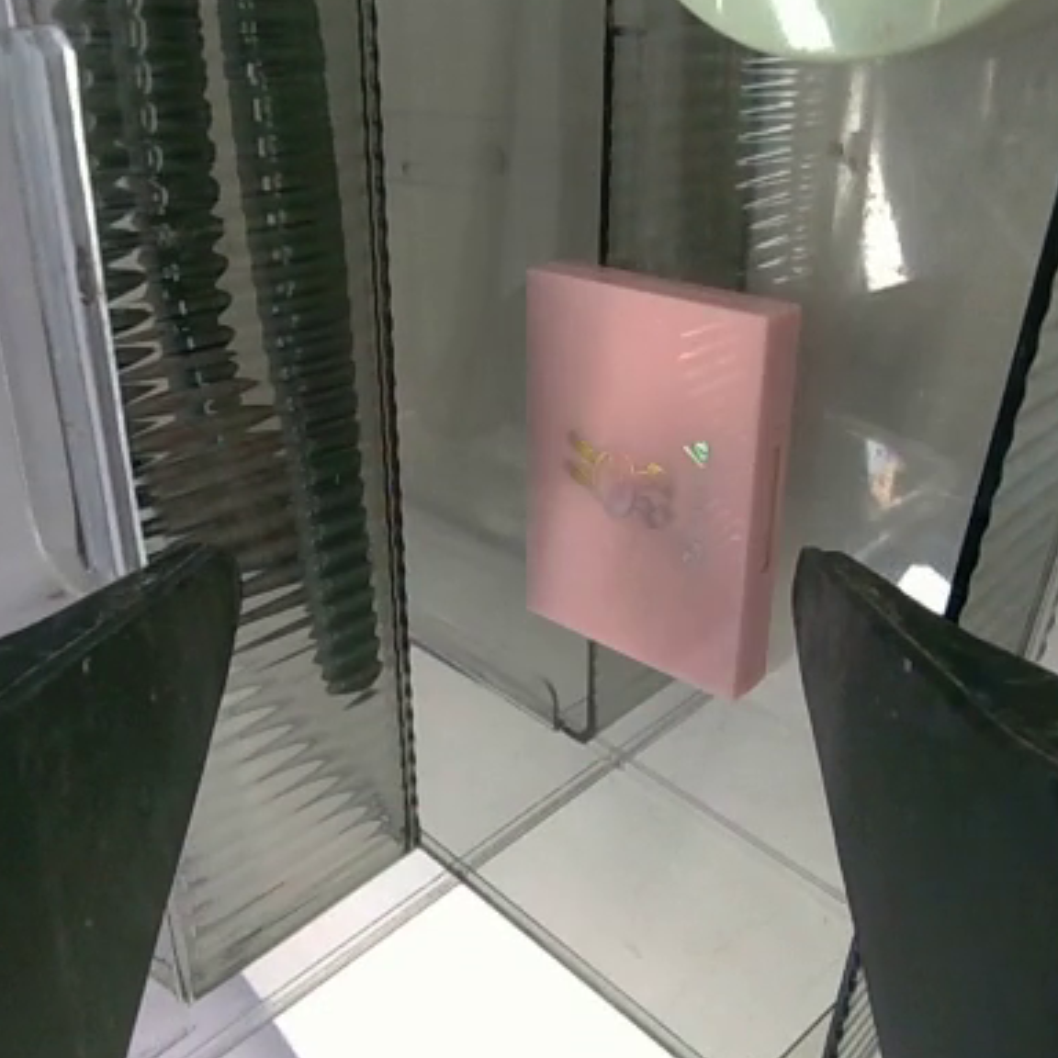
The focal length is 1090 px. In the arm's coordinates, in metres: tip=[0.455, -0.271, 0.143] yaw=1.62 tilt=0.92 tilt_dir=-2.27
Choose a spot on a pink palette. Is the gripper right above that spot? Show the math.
Pink palette: at (659, 378)
Spot straight below the gripper: (728, 482)
Gap right in the image ≈ -0.014 m
Gap up in the image ≈ 0.016 m
Image right, in the arm's axes = (cos(yaw), sin(yaw)) = (cos(1.62), sin(1.62)) = (-0.049, 0.999)
Image up, in the arm's axes = (-sin(yaw), cos(yaw)) = (-0.999, -0.049)
Move = gap right × image right + gap up × image up = -0.014 × (-0.049, 0.999) + 0.016 × (-0.999, -0.049) = (-0.015, -0.015) m
Target = tip + move = (0.455, -0.271) + (-0.015, -0.015) = (0.440, -0.286) m
Distance to move = √((-0.015)² + (-0.015)²) = 0.021 m
Lined up (within 0.02 m)? 0.021 ≥ 0.02, so no
